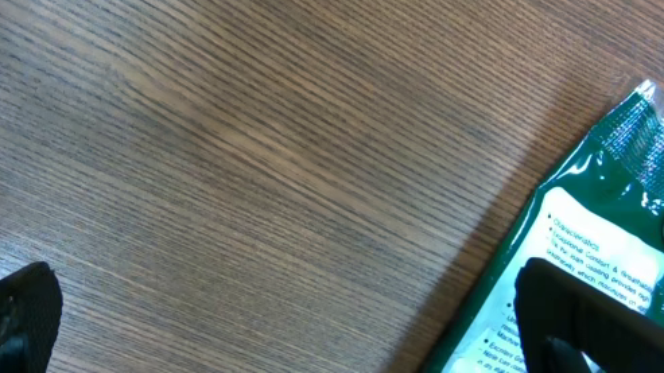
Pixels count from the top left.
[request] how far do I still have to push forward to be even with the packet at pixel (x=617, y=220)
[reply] That'd be 6.6 cm.
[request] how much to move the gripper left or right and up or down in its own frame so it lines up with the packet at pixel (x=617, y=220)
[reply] The alignment correction needed for the packet at pixel (x=617, y=220) in the end effector's frame is 12.9 cm to the right and 3.3 cm down.
